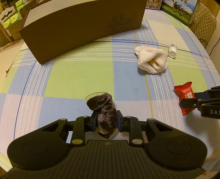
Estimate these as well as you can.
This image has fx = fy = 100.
Answer this for the image: the red packet at (x=184, y=96) closer to the camera than the dark purple velvet scrunchie at (x=103, y=108)? True or false?
Answer:
False.
Please tell me the depth of the checked tablecloth at (x=68, y=77) as seen from the camera. Use centimeters.
Answer:
21.0 cm.
At what distance from the camera does the spot at pixel (x=73, y=84) appear? Use centimeters.
Answer:
20.1 cm.
Find the distance between the checked tablecloth at (x=68, y=77) and the spot at pixel (x=175, y=108). Use centimeters.
Answer:
23.6 cm.
what is distance of the long brown cardboard box at (x=82, y=25) to the camera
Use centimeters.
Answer:
20.4 cm.
Where along the depth axis is the spot at pixel (x=137, y=79), counting from the camera? Use centimeters.
Answer:
21.0 cm.
The spot at pixel (x=162, y=132) or the spot at pixel (x=30, y=131), farther from camera?
Answer:
The spot at pixel (x=30, y=131).
How far does the camera sit from the spot at pixel (x=58, y=14)? Use centimeters.
Answer:
14.6 cm.
